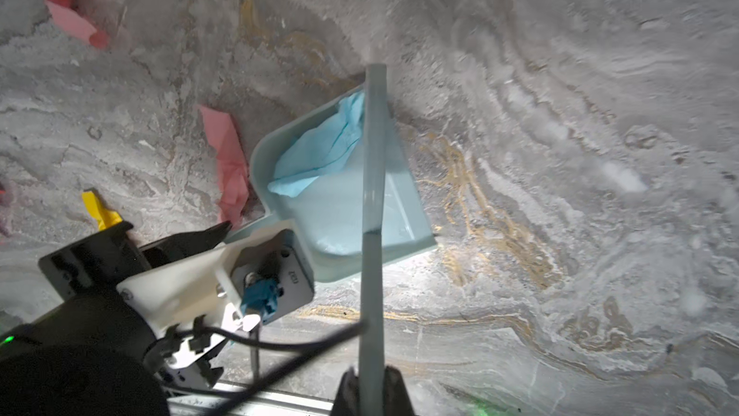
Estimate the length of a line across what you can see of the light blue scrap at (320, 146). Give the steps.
True size ≈ 3.8 cm
Edges: (307, 131), (341, 169)
Size in pixels = √((341 - 307)² + (169 - 131)²) = 51 px
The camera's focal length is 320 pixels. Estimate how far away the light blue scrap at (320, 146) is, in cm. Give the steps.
Depth = focal length × true size / size in pixels = 320 × 3.8 / 51 = 23.8 cm
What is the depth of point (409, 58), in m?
0.224
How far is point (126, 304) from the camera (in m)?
0.159
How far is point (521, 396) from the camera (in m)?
0.293
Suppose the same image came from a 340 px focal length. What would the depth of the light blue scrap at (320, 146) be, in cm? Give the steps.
Depth = focal length × true size / size in pixels = 340 × 3.8 / 51 = 25.3 cm
